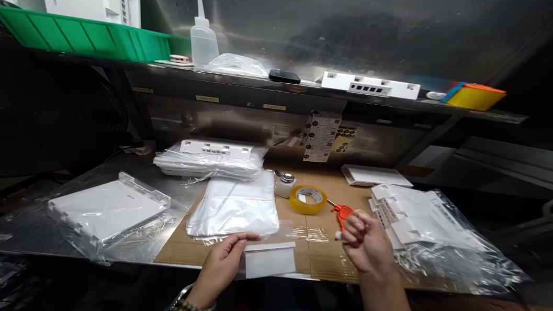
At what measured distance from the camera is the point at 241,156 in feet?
1.755

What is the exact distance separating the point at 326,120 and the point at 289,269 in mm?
526

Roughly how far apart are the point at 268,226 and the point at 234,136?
480 millimetres

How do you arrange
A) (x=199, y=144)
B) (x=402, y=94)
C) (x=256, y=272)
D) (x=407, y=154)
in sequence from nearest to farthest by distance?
(x=256, y=272) < (x=402, y=94) < (x=199, y=144) < (x=407, y=154)

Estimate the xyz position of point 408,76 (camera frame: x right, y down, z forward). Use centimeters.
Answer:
(38.6, -30.3, 50.4)

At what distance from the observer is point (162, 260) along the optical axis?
32.0 centimetres

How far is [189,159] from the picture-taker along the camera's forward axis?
50.7 centimetres

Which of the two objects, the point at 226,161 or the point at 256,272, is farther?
the point at 226,161

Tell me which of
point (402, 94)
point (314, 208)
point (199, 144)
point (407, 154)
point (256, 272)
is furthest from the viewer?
point (407, 154)

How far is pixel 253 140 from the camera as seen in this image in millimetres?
694

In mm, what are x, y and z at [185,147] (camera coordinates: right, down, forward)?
(-297, -33, 541)

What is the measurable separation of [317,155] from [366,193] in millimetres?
258

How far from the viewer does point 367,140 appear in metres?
0.646

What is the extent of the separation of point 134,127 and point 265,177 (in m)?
0.598

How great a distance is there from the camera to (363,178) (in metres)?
0.615

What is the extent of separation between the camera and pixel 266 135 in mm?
727

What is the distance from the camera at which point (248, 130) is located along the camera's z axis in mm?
746

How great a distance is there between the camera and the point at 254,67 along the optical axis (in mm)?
416

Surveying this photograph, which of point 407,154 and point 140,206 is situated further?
point 407,154

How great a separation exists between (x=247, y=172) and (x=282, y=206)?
17.5 centimetres

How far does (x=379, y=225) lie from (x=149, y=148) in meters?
0.824

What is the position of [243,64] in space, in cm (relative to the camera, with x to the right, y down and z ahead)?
(-7.7, -28.1, 41.5)

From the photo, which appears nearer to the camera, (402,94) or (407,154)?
(402,94)
